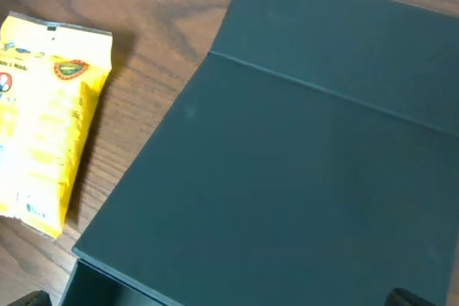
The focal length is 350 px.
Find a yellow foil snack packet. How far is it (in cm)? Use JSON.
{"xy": [51, 65], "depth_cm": 27.9}
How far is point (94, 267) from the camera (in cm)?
19.6
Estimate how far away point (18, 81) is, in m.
0.280
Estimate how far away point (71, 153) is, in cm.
27.5
